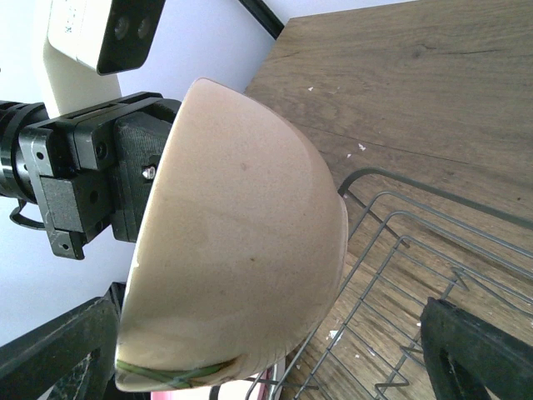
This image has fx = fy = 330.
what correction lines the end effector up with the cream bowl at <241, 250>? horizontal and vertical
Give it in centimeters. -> left by 0.8 cm; up by 2.3 cm
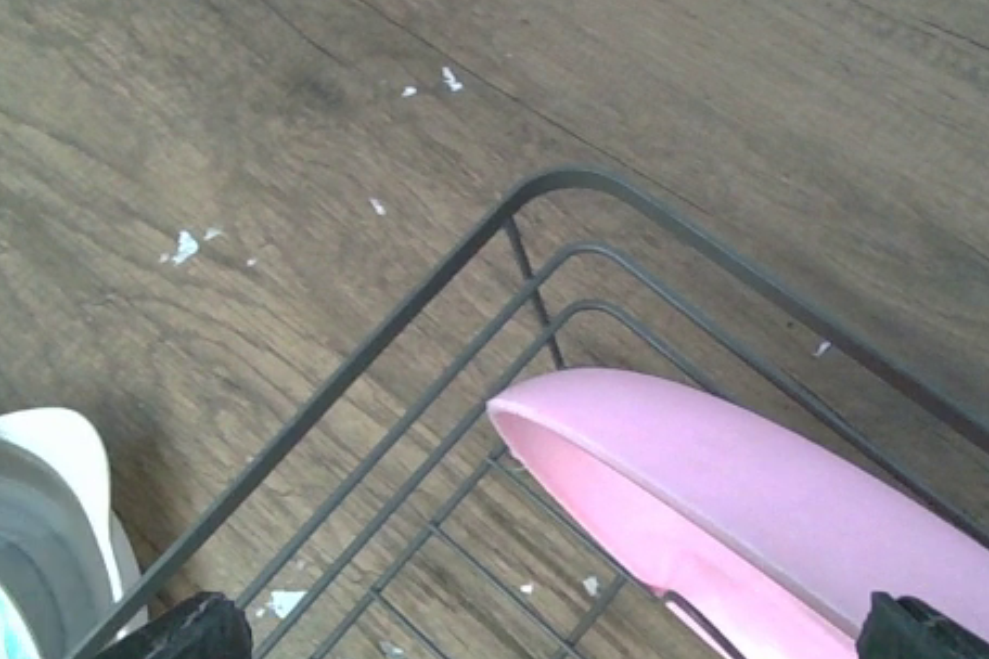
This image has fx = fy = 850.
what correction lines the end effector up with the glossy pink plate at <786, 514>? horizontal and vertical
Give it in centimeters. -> right by 3.1 cm; up by 0.2 cm
